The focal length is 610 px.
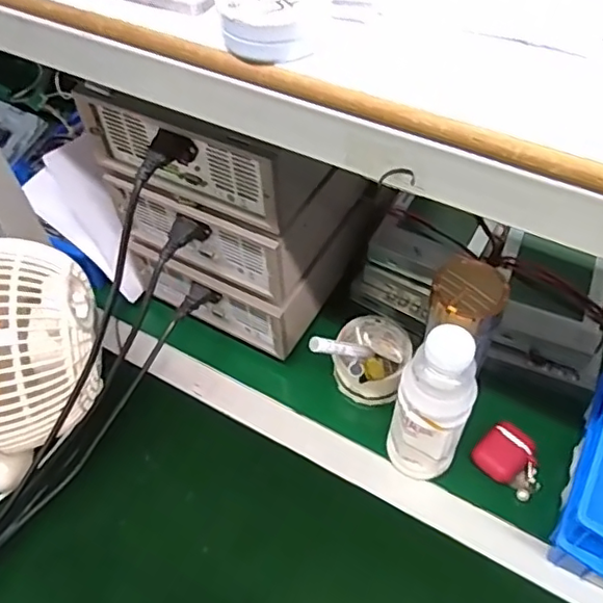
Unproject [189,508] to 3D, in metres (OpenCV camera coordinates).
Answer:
(-0.115, 0.212, 0.635)

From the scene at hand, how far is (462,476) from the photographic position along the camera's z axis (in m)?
0.659

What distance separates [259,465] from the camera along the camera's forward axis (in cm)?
64.9

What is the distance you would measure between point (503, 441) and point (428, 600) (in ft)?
0.573

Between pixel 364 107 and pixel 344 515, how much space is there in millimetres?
439

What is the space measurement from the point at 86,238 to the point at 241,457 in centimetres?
32.2

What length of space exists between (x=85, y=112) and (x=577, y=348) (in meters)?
0.554

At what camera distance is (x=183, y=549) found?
0.616m

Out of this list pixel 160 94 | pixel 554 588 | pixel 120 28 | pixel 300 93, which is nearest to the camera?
pixel 300 93

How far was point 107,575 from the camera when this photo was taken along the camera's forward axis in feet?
1.973

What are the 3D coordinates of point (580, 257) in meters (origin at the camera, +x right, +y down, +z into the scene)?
(0.341, -0.055, 0.738)

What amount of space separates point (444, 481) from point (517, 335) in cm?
17.9

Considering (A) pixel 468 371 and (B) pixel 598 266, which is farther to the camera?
(B) pixel 598 266

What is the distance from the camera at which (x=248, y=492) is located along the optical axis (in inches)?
25.15

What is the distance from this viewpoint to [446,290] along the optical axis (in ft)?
1.795

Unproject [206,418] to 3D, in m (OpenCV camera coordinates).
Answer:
(-0.104, 0.128, 0.673)

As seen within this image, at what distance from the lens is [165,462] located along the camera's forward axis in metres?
0.660

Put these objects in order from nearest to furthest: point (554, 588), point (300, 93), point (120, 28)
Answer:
point (300, 93), point (120, 28), point (554, 588)

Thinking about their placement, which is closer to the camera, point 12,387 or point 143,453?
point 12,387

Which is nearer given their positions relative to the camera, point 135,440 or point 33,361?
point 33,361

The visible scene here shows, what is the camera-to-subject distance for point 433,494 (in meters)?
0.651

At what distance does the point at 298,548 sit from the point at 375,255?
13.13 inches

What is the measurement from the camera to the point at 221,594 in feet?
1.956
